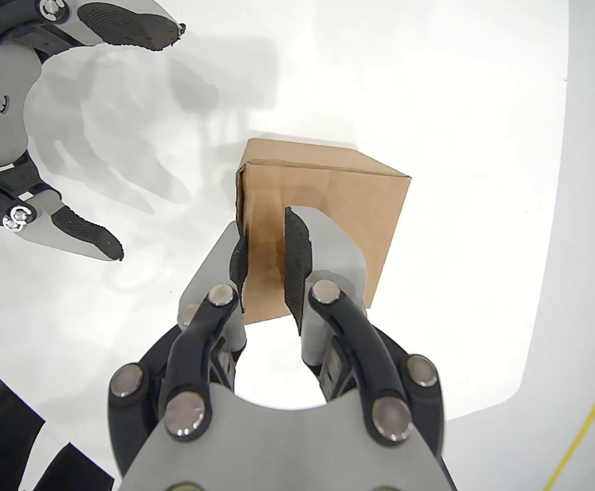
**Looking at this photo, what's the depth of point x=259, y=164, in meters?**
0.117 meters

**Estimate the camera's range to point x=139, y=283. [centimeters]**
23.9 centimeters

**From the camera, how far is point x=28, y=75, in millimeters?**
118 millimeters

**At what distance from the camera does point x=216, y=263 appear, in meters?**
0.091 meters

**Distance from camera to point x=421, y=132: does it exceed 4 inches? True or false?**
true

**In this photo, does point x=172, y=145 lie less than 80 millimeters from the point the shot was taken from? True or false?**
false

